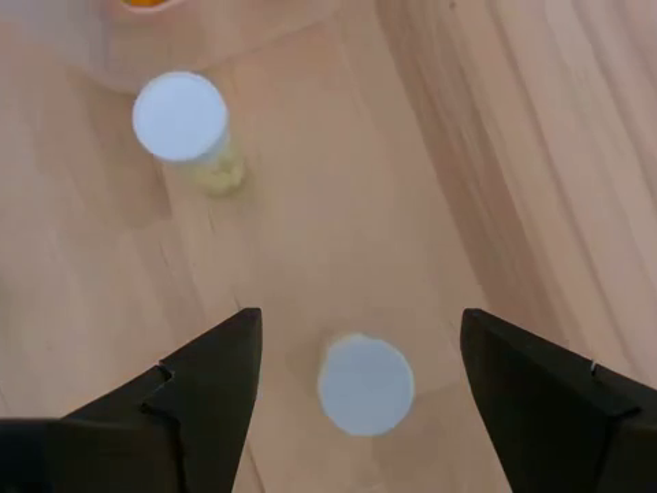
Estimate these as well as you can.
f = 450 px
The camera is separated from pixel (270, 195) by 19 cm.
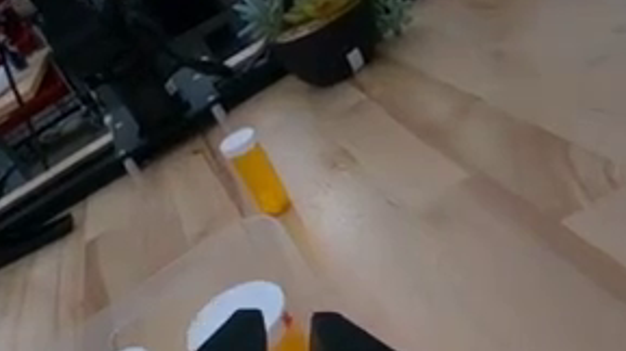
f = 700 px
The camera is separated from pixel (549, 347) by 29 cm.
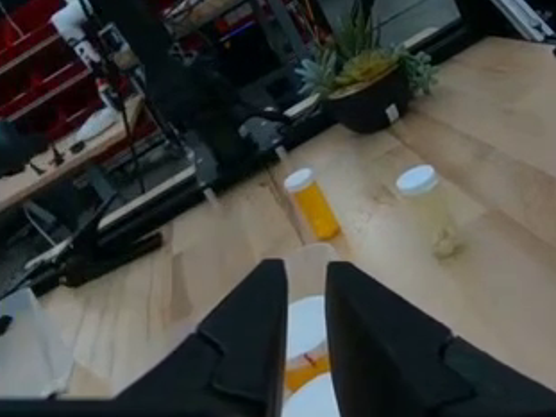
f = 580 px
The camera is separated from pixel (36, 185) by 215 cm.
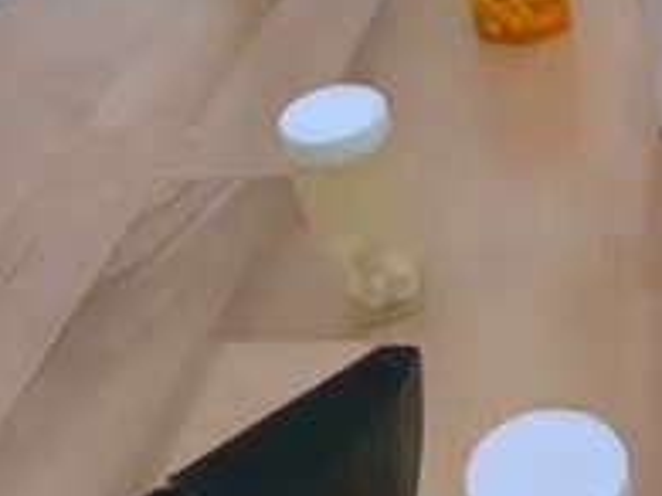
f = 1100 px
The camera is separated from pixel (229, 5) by 46 cm.
